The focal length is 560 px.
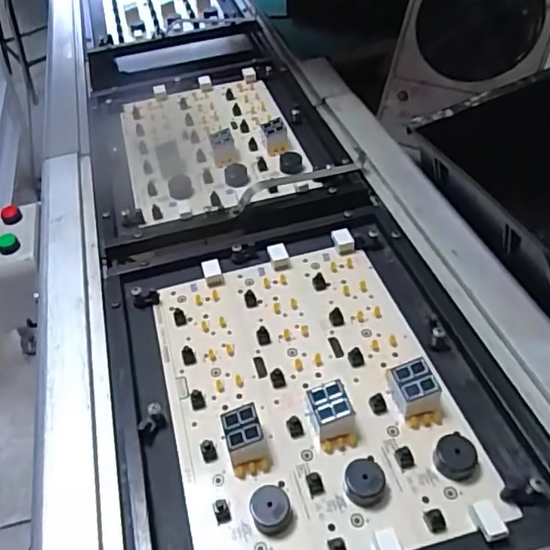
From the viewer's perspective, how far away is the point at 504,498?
0.318 metres

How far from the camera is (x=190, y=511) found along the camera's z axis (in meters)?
0.317

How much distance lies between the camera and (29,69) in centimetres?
202.8

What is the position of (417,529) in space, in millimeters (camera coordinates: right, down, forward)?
(72, 129, 311)

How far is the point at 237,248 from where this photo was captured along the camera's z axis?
0.443 meters

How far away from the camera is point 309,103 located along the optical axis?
1.965 ft

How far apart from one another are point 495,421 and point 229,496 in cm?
16.0

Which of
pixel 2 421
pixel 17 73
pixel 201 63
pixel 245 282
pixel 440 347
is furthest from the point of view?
pixel 17 73

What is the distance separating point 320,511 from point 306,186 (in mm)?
271

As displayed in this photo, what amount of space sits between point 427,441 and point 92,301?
24.7 centimetres

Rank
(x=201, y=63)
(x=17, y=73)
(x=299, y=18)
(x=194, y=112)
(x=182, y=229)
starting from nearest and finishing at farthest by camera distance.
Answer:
(x=182, y=229) → (x=194, y=112) → (x=299, y=18) → (x=201, y=63) → (x=17, y=73)

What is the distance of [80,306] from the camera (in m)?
0.405

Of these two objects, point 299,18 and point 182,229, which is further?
point 299,18

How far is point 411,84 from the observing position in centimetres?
57.3

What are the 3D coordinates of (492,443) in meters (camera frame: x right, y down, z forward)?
(0.122, 0.095, 0.344)

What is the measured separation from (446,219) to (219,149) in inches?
8.62

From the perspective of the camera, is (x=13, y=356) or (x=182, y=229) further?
(x=13, y=356)

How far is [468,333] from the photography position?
0.394 meters

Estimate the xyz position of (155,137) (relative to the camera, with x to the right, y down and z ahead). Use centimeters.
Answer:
(-12.5, -14.3, 57.1)

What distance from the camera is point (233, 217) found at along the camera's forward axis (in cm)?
47.1

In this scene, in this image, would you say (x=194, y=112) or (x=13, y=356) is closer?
(x=194, y=112)

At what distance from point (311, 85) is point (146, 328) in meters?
0.343

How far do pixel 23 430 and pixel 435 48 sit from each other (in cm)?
109.9
